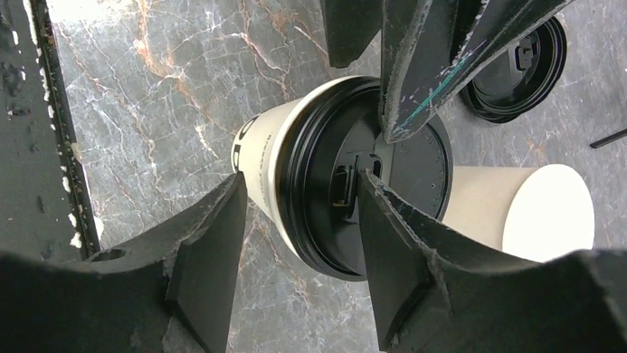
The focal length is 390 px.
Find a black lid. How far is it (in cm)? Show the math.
Pixel: (514, 83)
Endpoints: (475, 112), (566, 45)
Apparent size = √((566 − 475)² + (112 − 45)²) = 113 px
Real size ≈ 9.6 cm
Depth = focal length × real size / apparent size = 390 × 9.6 / 113 = 33.1 cm
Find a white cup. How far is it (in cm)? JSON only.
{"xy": [519, 208], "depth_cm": 22.3}
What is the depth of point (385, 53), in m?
0.125
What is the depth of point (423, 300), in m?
0.067
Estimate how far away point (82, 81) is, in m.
0.222
